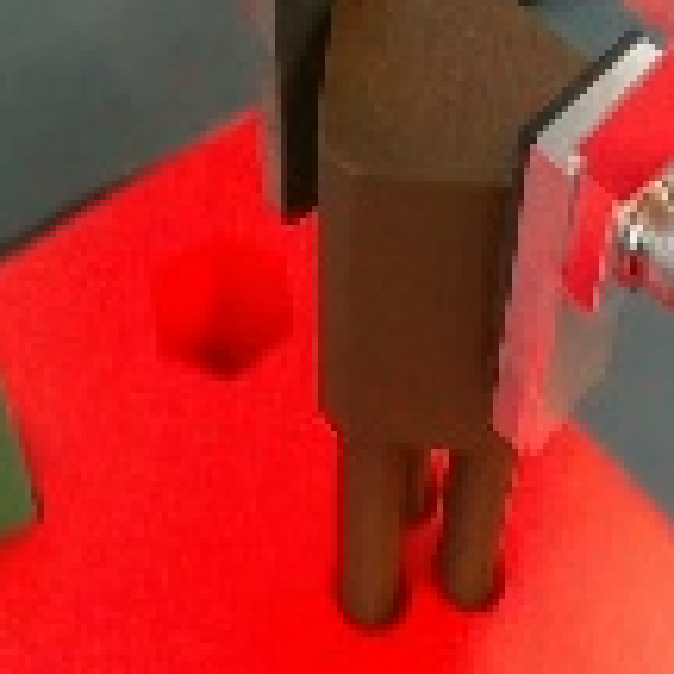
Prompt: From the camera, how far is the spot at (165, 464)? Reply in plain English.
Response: The distance between the lens and the spot at (165, 464) is 207 mm.

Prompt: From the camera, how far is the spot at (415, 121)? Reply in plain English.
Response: The distance between the lens and the spot at (415, 121) is 127 mm.

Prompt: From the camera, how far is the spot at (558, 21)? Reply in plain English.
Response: The distance between the lens and the spot at (558, 21) is 387 mm.

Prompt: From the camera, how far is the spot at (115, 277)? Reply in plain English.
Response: The distance between the lens and the spot at (115, 277) is 236 mm.

